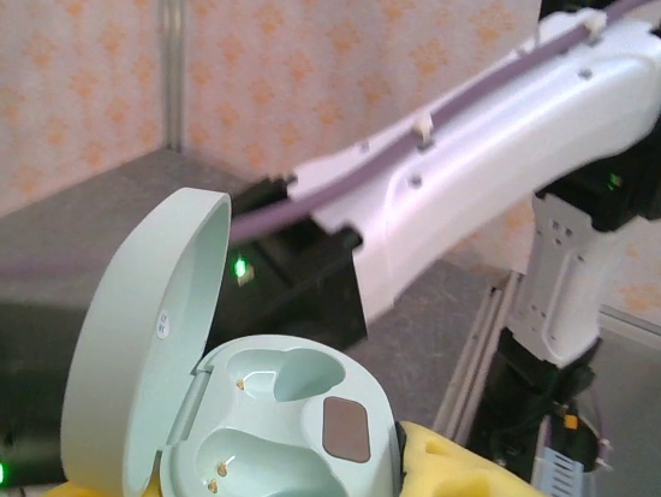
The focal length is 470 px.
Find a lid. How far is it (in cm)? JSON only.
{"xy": [144, 333], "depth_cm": 5.9}
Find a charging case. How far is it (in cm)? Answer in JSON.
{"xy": [267, 435], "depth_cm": 8.2}
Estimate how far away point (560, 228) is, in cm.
33.7
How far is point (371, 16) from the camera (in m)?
0.721
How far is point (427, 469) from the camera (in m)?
0.072
